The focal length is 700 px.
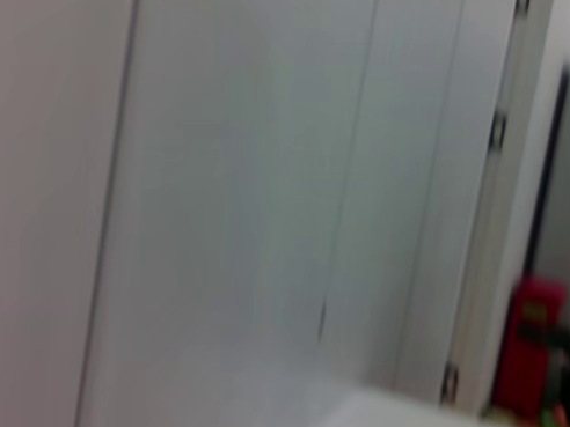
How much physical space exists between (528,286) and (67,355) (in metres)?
3.333

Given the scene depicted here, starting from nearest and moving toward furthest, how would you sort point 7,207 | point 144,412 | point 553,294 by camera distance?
point 7,207, point 144,412, point 553,294

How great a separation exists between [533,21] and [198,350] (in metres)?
2.481

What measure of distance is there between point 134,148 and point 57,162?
64 millimetres

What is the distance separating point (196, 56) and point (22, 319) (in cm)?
19.6

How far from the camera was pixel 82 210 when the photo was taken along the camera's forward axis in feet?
1.263

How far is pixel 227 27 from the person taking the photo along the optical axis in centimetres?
47.9

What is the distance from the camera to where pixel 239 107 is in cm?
52.2

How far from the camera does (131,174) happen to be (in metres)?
0.419

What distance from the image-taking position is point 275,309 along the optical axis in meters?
0.683

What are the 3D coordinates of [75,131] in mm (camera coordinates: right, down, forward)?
(-108, -43, 365)

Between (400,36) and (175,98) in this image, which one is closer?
(175,98)

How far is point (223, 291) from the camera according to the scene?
1.869 ft

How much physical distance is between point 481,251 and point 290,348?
2.214 meters

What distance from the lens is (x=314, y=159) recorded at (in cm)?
69.8

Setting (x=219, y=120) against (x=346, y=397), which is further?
(x=346, y=397)

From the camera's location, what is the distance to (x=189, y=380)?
1.794 feet

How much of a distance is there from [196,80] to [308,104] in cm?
20.7

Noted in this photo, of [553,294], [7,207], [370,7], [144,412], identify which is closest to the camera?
[7,207]

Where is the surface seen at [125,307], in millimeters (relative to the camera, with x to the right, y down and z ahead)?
(-98, 58, 440)

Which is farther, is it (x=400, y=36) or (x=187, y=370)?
(x=400, y=36)

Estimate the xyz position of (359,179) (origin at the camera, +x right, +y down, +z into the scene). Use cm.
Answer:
(8.9, -4.0, 83.5)

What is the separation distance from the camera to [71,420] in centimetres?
41.0
